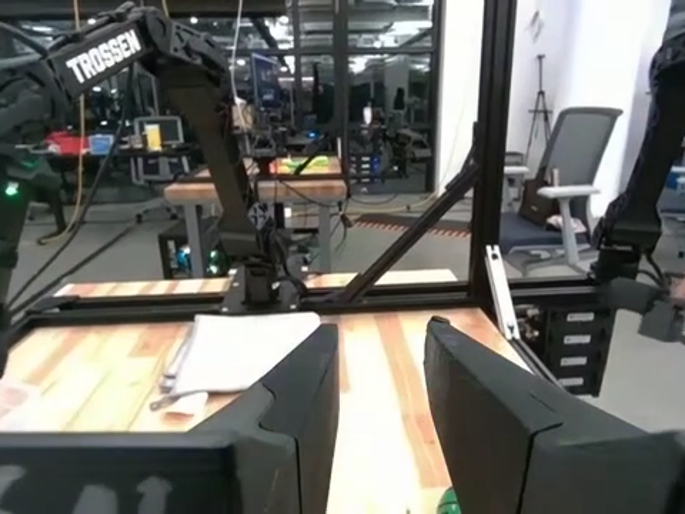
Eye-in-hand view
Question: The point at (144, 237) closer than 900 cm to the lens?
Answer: yes

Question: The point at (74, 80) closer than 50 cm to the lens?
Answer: yes

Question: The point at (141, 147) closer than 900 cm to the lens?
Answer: yes

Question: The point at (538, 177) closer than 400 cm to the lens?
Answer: yes

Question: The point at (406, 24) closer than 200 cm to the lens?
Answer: no

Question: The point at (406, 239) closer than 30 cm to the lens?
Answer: no

